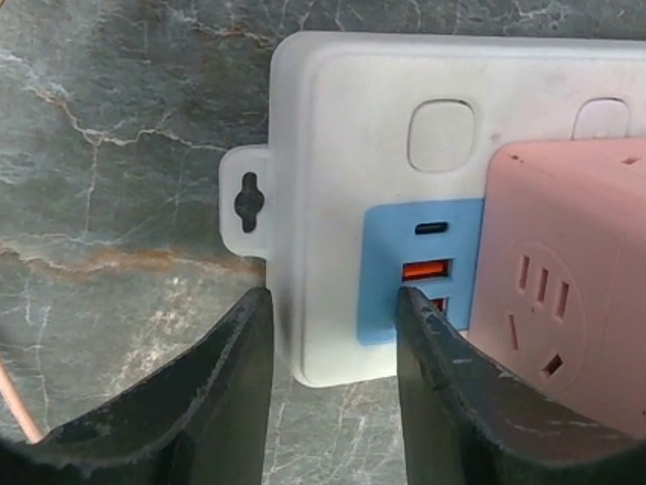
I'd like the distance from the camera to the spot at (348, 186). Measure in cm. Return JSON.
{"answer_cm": 13.1}
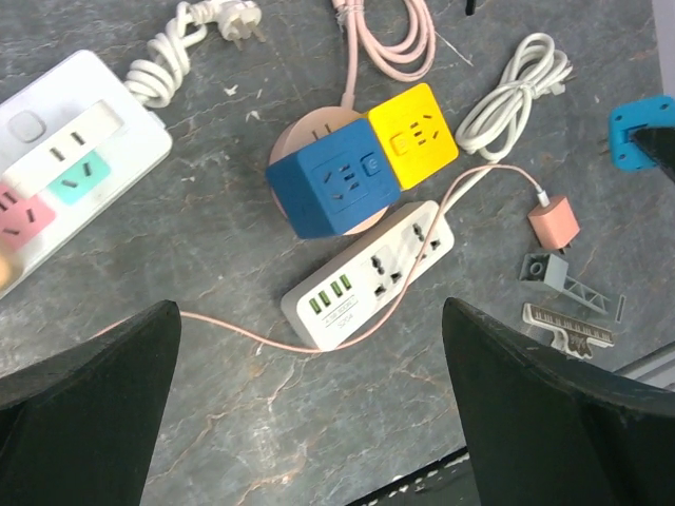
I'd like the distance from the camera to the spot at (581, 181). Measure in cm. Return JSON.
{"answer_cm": 54.2}
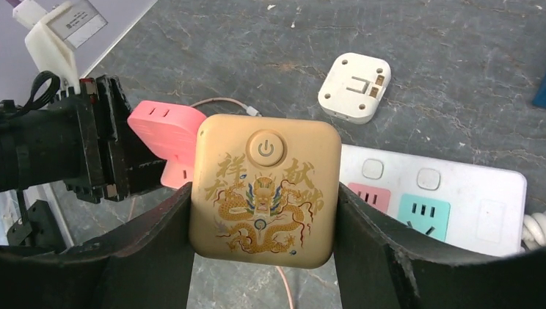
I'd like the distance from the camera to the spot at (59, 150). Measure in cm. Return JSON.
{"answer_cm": 22.4}
